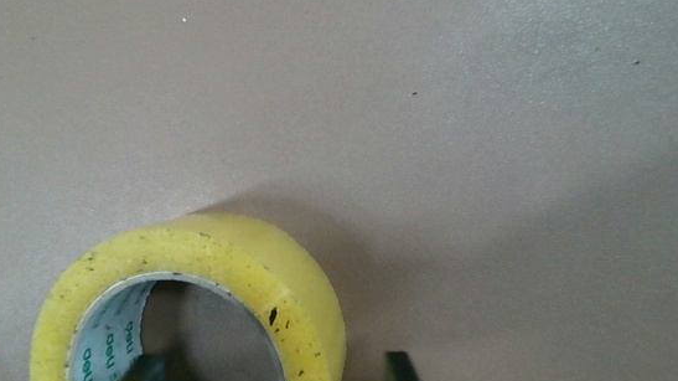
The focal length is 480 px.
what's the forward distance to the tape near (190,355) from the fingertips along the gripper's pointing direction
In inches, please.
2.0 inches.

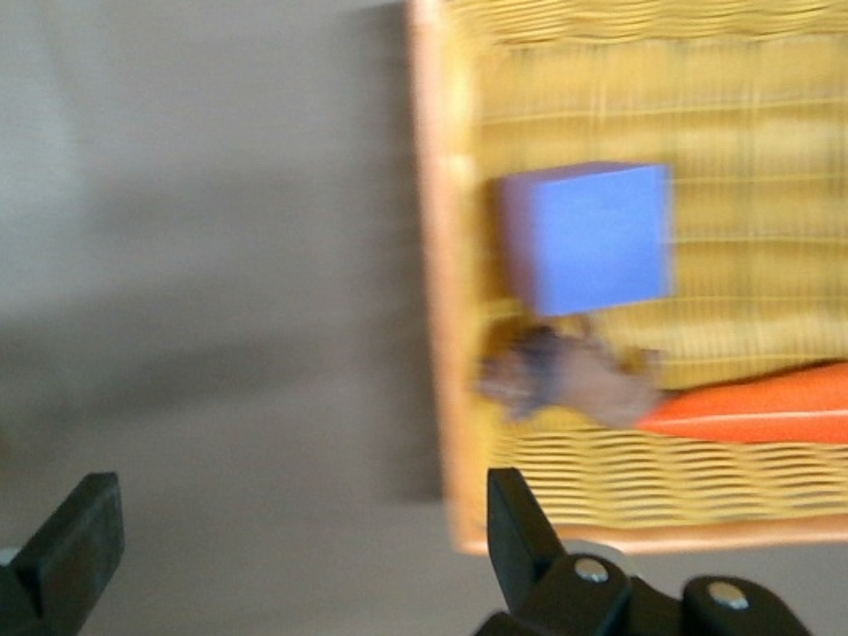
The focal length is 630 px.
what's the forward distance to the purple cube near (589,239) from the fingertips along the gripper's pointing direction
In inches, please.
4.8 inches.

